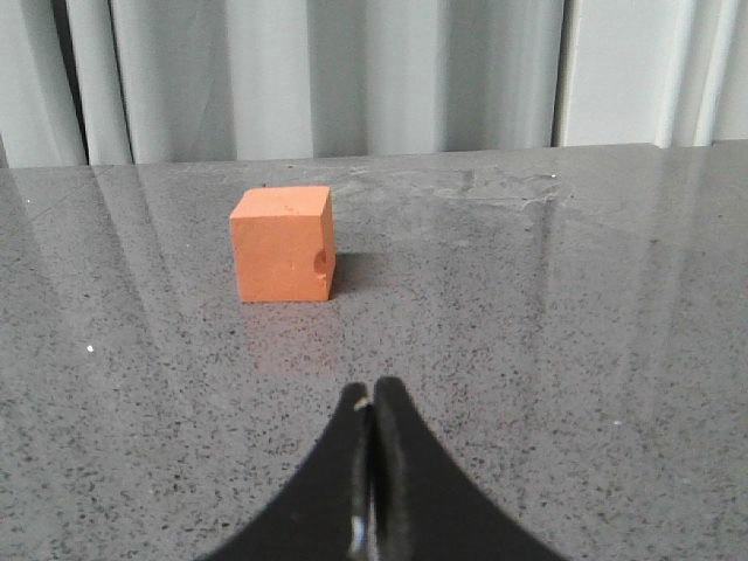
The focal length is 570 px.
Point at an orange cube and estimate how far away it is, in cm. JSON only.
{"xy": [282, 224], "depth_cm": 36.4}
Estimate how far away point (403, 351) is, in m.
0.328
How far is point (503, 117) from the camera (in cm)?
70.8
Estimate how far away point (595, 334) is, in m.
0.335
